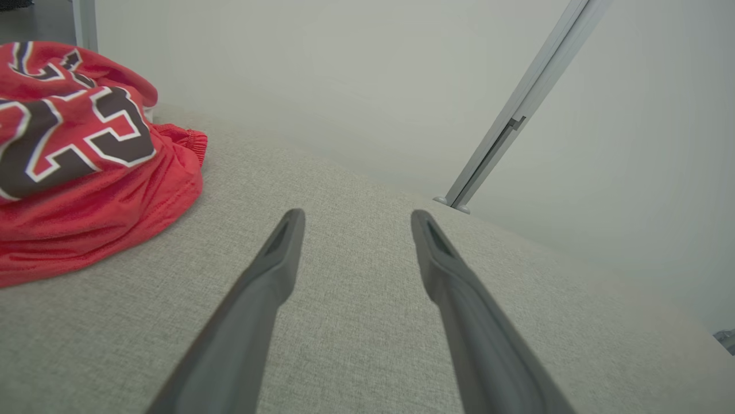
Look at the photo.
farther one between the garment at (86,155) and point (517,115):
point (517,115)
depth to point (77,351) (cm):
14.5
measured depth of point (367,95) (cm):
65.3
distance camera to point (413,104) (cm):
64.9
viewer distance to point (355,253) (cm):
27.4
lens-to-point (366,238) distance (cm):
29.9
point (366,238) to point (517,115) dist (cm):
53.9
